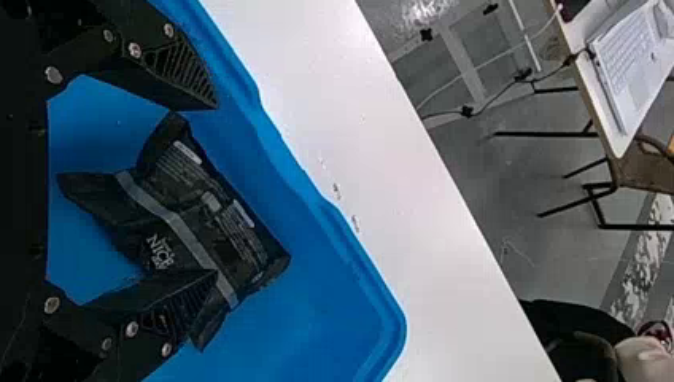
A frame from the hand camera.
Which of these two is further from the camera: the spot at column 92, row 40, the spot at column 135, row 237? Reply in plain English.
The spot at column 135, row 237 is further away.

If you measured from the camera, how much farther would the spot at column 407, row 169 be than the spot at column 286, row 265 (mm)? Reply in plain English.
Around 94 millimeters deeper.

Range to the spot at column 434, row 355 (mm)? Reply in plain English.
363 millimeters.

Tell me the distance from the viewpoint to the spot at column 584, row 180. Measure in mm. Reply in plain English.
2164 millimeters.

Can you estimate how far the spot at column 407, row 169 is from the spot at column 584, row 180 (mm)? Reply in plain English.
~2337 millimeters

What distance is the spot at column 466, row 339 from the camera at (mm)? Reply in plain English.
The spot at column 466, row 339 sits about 391 millimeters away.

